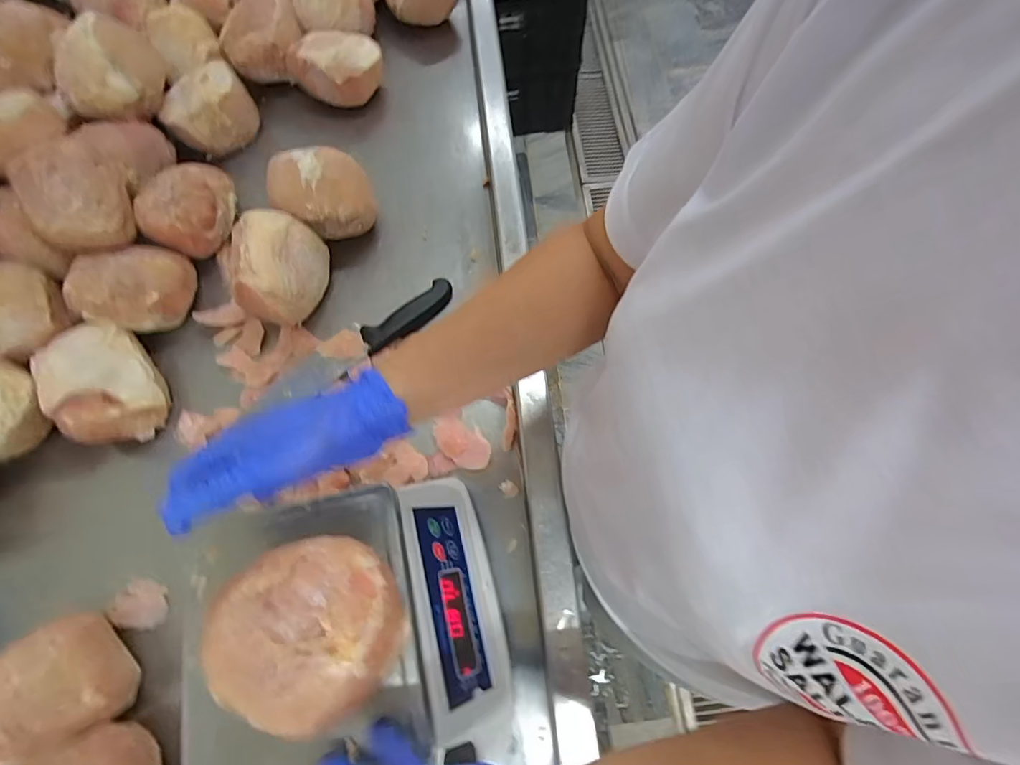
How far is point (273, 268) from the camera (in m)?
0.56
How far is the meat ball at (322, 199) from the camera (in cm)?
63.9
